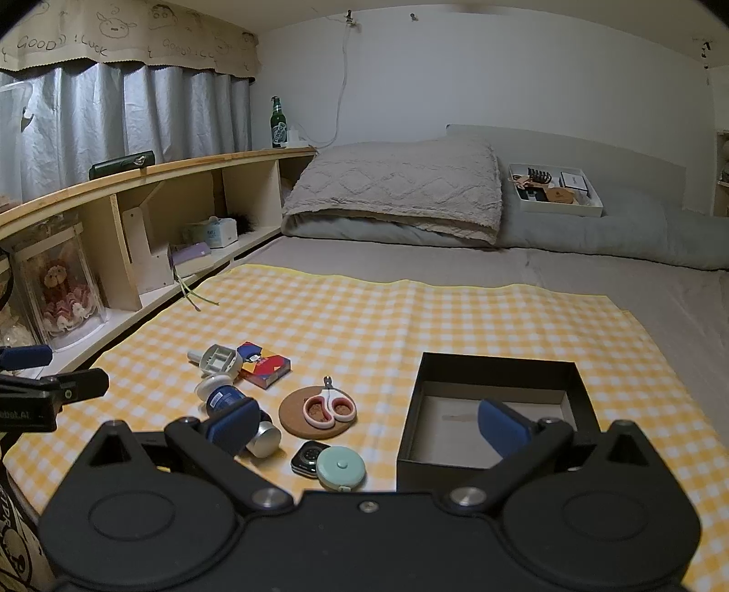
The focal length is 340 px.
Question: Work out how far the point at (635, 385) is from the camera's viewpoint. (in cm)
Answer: 41.2

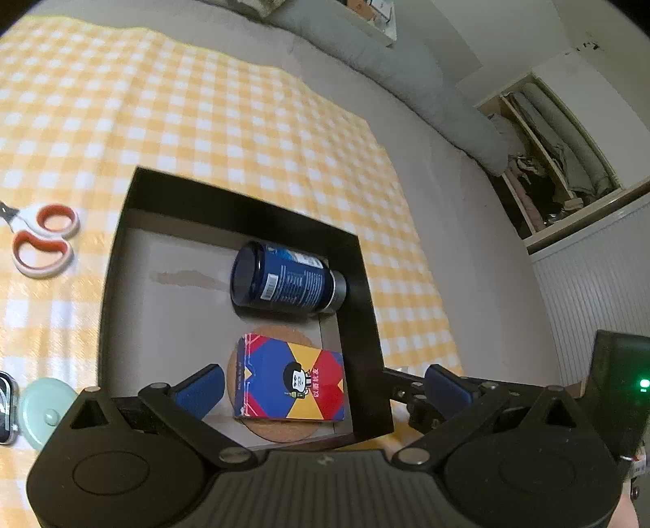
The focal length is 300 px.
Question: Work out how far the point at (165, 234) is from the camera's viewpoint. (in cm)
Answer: 22.4

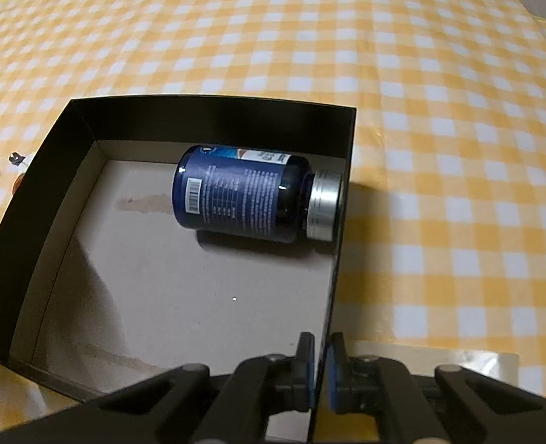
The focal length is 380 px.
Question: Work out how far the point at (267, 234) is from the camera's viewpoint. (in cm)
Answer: 20.6

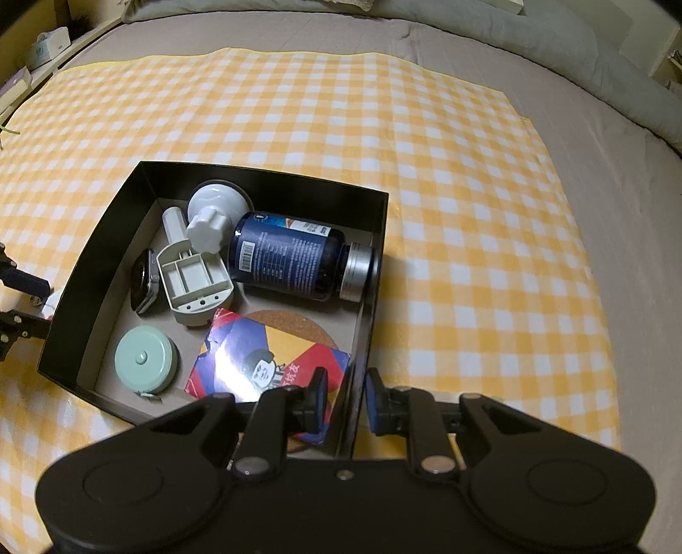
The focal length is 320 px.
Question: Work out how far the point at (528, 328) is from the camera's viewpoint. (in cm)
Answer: 25.3

